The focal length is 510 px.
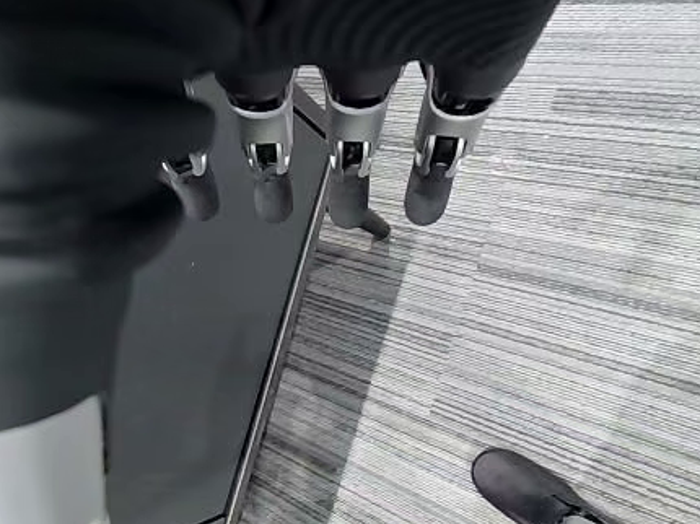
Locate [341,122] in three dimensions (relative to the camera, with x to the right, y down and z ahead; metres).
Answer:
(-0.003, -0.039, 0.152)

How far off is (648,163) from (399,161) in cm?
28.5

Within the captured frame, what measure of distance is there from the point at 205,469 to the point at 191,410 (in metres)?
0.08

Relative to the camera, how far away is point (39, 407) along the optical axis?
0.06 m

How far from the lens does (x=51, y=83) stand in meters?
0.05

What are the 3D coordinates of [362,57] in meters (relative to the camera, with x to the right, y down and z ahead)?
(0.002, -0.033, 0.090)

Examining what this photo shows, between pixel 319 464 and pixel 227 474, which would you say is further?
pixel 319 464

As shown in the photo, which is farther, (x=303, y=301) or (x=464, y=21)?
(x=303, y=301)

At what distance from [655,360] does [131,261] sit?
58.4 centimetres

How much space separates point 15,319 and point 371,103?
0.11m

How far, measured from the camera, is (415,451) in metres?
0.63

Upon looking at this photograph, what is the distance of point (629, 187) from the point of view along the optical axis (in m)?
0.59

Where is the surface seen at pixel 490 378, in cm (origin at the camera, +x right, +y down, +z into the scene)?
(16.6, 13.8, 60.8)

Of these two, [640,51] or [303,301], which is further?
[303,301]

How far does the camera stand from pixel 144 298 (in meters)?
0.35

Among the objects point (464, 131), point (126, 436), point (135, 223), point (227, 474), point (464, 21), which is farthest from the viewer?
point (227, 474)

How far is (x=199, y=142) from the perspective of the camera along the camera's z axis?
0.07m

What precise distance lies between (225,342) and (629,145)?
0.47 metres

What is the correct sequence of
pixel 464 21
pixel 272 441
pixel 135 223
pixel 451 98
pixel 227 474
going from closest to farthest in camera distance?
pixel 135 223 → pixel 464 21 → pixel 451 98 → pixel 227 474 → pixel 272 441

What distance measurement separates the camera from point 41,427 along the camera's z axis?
2.31 inches

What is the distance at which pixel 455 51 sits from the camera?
93 millimetres

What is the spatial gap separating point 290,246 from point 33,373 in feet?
1.45

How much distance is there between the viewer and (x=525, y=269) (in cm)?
61.8
